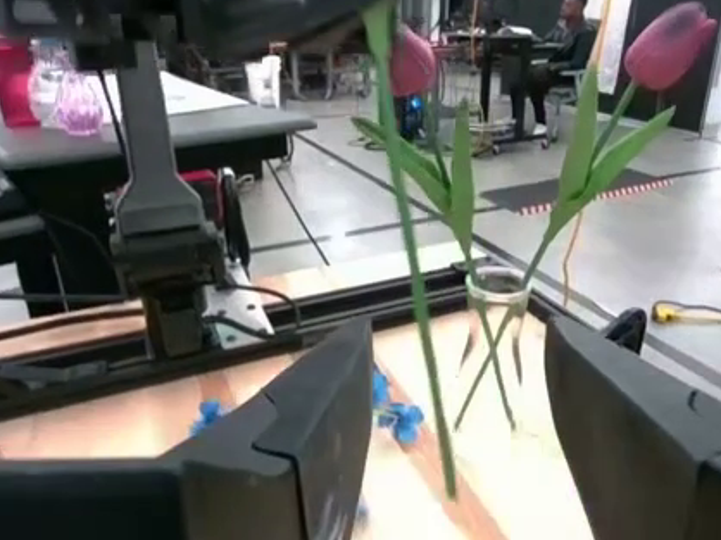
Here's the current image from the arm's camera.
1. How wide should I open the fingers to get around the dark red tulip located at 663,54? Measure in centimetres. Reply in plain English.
Around 3.1 cm, I'd say.
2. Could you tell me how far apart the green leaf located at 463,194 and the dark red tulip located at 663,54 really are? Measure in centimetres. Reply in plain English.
Looks like 13.2 cm.
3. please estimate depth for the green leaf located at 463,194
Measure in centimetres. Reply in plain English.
That's 34.3 cm.
